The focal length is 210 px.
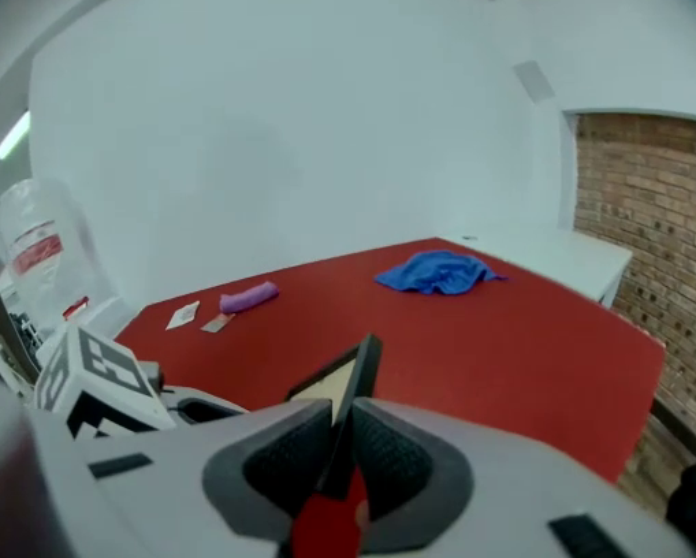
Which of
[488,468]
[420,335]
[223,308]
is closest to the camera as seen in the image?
[488,468]

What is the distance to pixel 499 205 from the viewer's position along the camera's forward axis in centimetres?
88.5

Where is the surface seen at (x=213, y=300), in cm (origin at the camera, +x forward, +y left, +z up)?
(54.6, 40.0, -5.8)

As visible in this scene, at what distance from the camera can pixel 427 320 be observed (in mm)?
341

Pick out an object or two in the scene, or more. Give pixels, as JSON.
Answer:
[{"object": "clear bottle", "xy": [34, 257]}]

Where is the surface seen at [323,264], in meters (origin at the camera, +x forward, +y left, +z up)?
(0.689, 0.082, 0.049)

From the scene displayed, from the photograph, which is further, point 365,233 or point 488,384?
point 365,233

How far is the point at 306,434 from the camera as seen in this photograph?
0.071 metres

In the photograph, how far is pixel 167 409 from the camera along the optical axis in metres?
0.120

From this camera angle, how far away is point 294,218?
2.203 ft

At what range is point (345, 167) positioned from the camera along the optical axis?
662mm

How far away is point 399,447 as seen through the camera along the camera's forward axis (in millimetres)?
61

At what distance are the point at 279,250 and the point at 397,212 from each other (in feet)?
1.489

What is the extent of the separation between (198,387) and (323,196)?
2.077ft

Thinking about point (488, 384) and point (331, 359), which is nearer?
point (488, 384)

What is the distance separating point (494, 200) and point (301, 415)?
1160 mm

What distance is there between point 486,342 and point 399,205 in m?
0.612

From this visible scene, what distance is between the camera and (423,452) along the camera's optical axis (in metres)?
0.052
